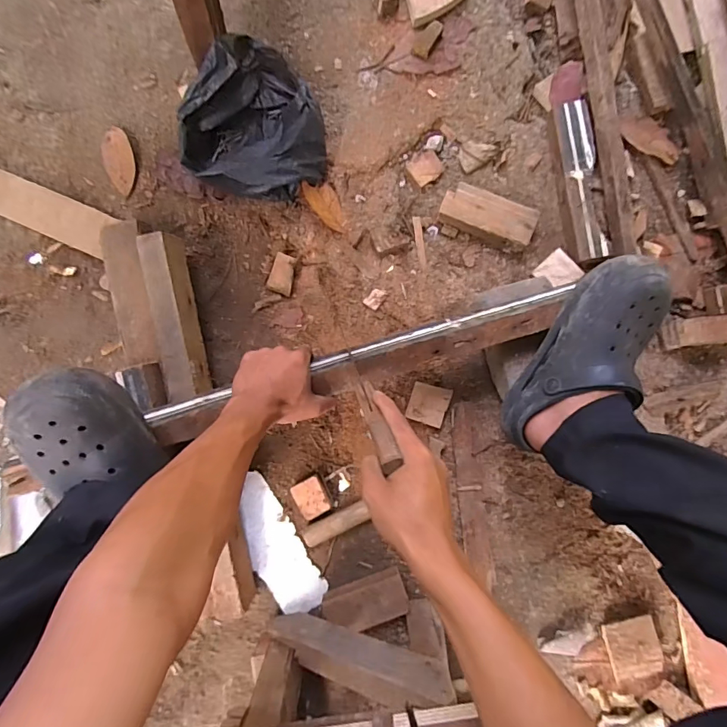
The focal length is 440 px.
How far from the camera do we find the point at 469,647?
0.985 ft

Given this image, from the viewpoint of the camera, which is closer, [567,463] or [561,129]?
[567,463]

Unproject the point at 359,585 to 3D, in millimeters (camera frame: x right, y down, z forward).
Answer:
(-6, 326, 645)

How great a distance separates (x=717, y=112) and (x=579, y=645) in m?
0.840

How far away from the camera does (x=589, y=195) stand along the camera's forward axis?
0.663 metres

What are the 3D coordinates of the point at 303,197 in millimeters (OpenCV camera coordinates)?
(-94, -257, 682)

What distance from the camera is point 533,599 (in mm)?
673

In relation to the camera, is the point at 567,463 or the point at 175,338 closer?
the point at 567,463

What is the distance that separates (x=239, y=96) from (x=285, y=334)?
1.155 ft

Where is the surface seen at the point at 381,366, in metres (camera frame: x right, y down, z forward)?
(0.022, 0.003, 0.545)

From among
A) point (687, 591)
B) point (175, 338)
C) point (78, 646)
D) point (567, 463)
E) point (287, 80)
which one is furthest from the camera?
point (287, 80)

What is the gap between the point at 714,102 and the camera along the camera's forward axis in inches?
26.78

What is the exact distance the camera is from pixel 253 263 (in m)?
0.674

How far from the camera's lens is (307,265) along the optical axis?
0.691 m

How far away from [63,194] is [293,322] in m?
0.386

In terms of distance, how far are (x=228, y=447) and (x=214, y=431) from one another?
0.031 m

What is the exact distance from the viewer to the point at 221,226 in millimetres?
671

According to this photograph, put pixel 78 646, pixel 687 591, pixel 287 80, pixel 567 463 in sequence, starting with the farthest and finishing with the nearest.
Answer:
pixel 287 80 > pixel 567 463 > pixel 687 591 > pixel 78 646

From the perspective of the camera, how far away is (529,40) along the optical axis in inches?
28.24

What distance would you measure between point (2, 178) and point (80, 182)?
102 mm

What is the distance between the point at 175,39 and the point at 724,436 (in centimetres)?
105.7

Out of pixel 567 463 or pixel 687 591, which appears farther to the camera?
pixel 567 463

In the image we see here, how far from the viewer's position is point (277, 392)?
50.1 centimetres
